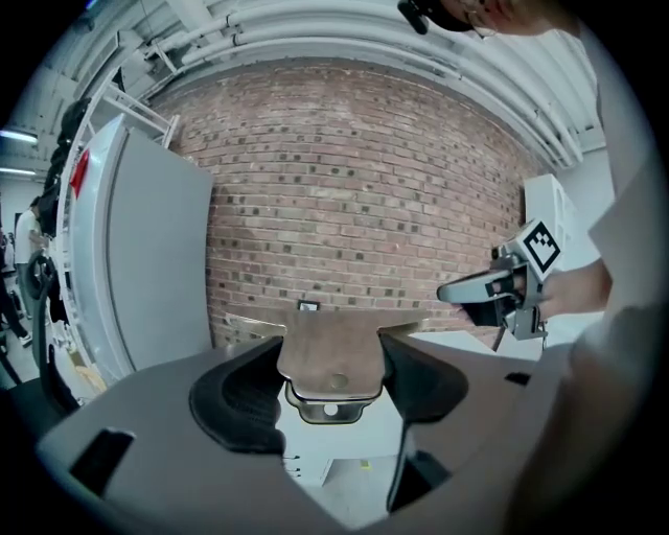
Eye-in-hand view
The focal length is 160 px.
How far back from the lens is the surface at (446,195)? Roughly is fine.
about 75 cm
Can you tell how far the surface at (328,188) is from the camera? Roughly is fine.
about 73 cm
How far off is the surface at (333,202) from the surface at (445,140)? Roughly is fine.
about 84 cm
